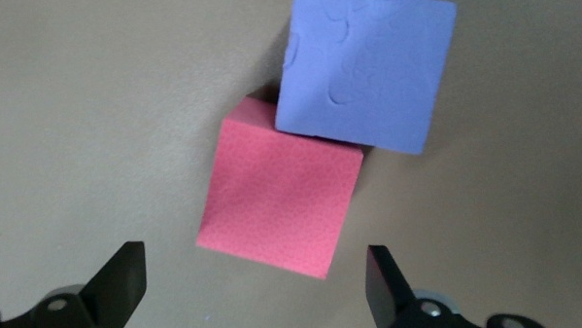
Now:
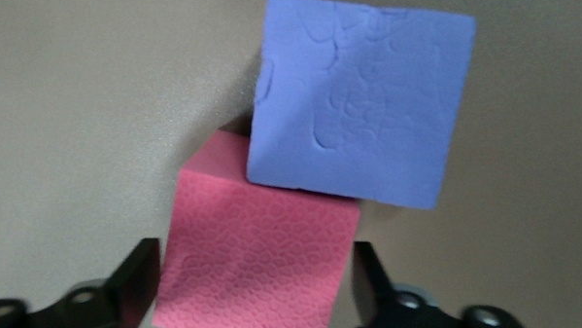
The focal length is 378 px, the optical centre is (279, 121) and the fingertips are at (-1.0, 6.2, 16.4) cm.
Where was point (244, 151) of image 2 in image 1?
[270, 110]
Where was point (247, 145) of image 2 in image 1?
[275, 102]
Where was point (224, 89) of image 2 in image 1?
[252, 62]
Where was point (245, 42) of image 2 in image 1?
[271, 23]
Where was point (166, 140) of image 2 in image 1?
[202, 105]
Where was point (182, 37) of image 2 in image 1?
[218, 18]
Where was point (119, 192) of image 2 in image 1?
[160, 148]
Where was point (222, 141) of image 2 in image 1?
[250, 104]
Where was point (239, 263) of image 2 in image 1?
[267, 194]
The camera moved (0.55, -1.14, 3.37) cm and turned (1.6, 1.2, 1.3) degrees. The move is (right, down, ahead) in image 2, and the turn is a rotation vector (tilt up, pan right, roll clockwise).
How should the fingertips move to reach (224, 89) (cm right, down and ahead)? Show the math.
In image 1: (252, 62)
Lens distortion: small
Without the rotation = (252, 62) rotated by (-1.6, -1.2, -1.3) degrees = (243, 73)
Shift in x = 243 - 224 = 19 px
Pixels from centre = 243 - 279 = -36 px
Depth = (focal length * move right - pixels from centre * move ahead) / shift = (378 * 0.55 - (-36) * 3.37) / 19 = (207.9 - (-121.32)) / 19 = 329.22 / 19 = 17.3 cm
Right of the camera = (x - centre x) * depth / focal length = (224 - 279) * 17.3 / 378 = -2.5 cm
Down from the camera = (y - centre y) * depth / focal length = (89 - 121) * 17.3 / 378 = -1.5 cm
From the fingertips = (right, down, depth) - fingertips = (-2.5, -1.5, 17.3) - (-1.0, 6.2, 16.4) = (-1.5, -7.7, 0.9) cm
Is that point where the fingertips would close? no
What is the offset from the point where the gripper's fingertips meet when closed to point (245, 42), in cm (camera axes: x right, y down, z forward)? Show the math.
In image 1: (271, 23)
Lens distortion: small
Without the rotation = (271, 23) rotated by (-1.6, -1.2, -1.3) degrees = (261, 34)
Shift in x = 261 - 245 = 16 px
Pixels from centre = 261 - 279 = -18 px
Depth = (focal length * move right - pixels from centre * move ahead) / shift = (378 * 0.55 - (-18) * 3.37) / 16 = (207.9 - (-60.66)) / 16 = 268.56 / 16 = 16.8 cm
Right of the camera = (x - centre x) * depth / focal length = (245 - 279) * 16.8 / 378 = -1.5 cm
Down from the camera = (y - centre y) * depth / focal length = (42 - 121) * 16.8 / 378 = -3.5 cm
From the fingertips = (right, down, depth) - fingertips = (-1.5, -3.5, 16.8) - (-1.0, 6.2, 16.4) = (-0.5, -9.7, 0.4) cm
Is that point where the fingertips would close? no
